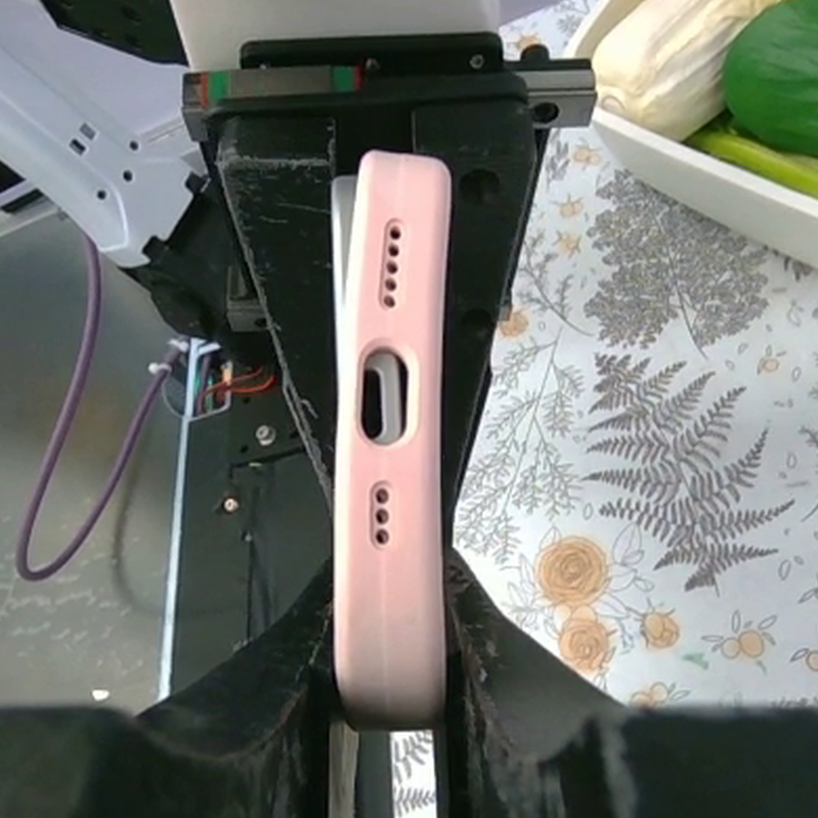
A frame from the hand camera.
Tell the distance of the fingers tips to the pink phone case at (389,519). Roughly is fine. 6 centimeters.
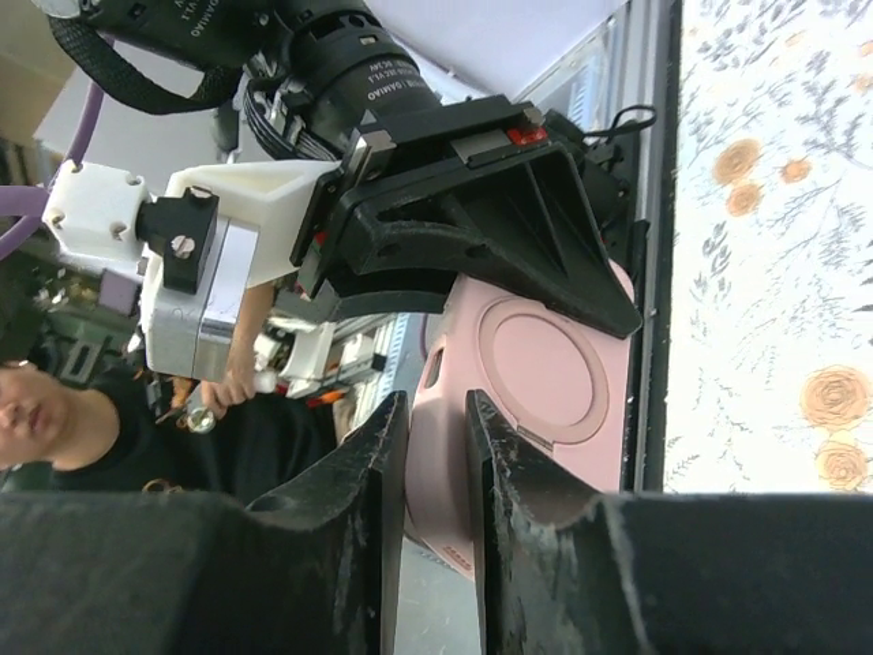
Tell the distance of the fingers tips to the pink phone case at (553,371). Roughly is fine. 6 centimeters.
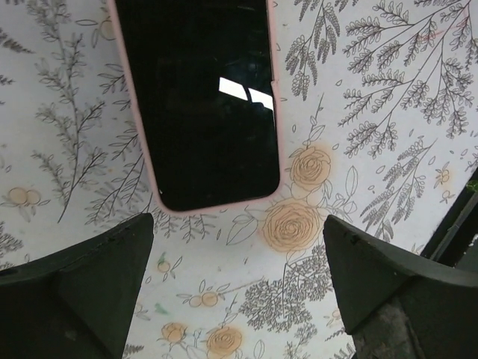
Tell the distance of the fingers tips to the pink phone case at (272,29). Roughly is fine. 10 centimeters.
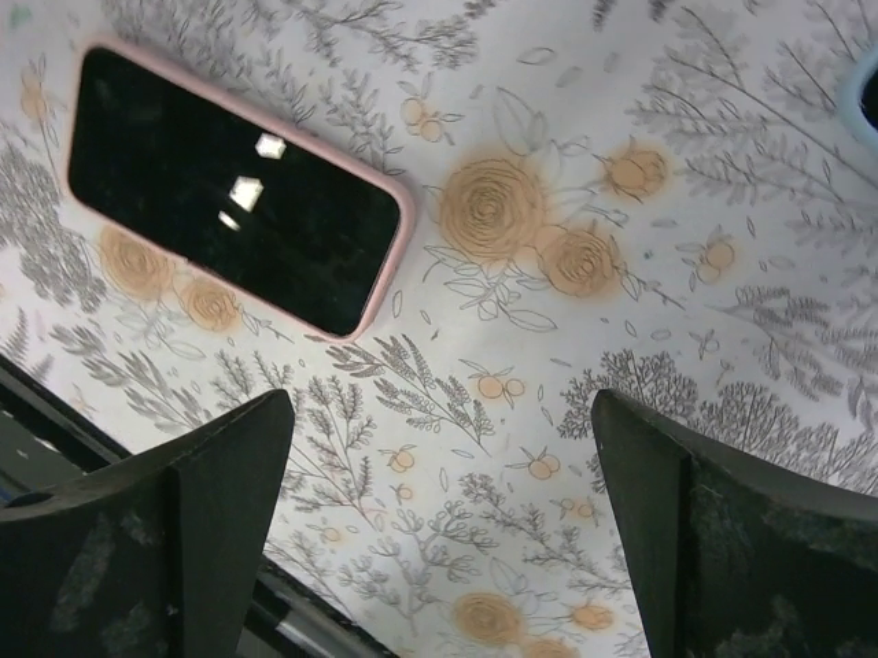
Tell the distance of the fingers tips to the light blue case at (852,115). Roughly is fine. 16 centimeters.
